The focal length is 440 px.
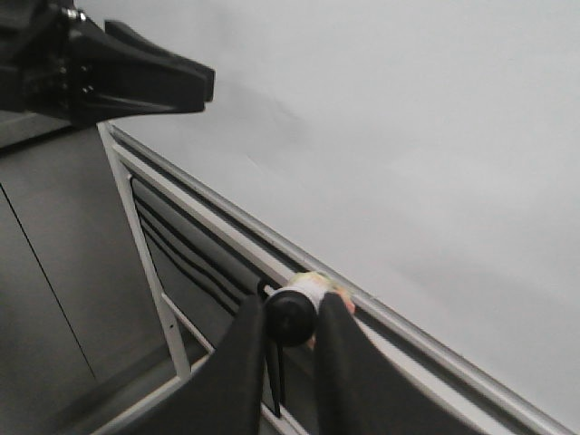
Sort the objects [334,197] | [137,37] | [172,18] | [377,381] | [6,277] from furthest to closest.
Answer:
1. [6,277]
2. [172,18]
3. [334,197]
4. [137,37]
5. [377,381]

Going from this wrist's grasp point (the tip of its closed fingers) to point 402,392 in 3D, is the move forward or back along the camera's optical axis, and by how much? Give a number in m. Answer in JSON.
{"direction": "back", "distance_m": 0.047}

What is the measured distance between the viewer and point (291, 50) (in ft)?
1.136

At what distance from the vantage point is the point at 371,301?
1.311 ft

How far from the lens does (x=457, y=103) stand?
259 millimetres

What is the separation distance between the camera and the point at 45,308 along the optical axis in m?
0.982

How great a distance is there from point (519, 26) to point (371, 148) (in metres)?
0.125

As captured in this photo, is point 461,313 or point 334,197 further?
point 334,197

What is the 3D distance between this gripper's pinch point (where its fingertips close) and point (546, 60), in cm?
18.8

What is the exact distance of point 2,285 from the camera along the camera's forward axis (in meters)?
0.891

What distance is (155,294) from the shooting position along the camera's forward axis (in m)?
1.031

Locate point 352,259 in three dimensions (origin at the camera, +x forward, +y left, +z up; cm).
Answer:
(39.4, -5.2, -4.6)

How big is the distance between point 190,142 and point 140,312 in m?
0.750

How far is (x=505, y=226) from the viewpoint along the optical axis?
0.876 ft

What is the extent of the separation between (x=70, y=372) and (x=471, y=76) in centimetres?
118.5

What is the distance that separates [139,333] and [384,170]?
1.061 metres

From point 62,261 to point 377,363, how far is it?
1013mm

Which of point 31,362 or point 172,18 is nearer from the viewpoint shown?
point 172,18

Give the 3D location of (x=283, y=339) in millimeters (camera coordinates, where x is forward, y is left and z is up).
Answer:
(106, 3, -31)

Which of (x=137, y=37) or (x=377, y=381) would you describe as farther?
(x=137, y=37)

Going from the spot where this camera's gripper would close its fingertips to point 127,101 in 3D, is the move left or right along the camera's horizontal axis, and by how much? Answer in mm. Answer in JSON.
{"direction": "left", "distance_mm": 95}

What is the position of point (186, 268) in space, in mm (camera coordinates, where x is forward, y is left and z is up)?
(764, 185, -104)

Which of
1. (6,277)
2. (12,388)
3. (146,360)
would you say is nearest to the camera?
(6,277)

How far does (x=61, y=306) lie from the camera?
1004mm

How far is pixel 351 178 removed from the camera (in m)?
0.351

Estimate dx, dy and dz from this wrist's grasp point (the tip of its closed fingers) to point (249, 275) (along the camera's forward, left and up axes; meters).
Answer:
(0.472, 0.059, -0.058)

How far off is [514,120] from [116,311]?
1.079 meters
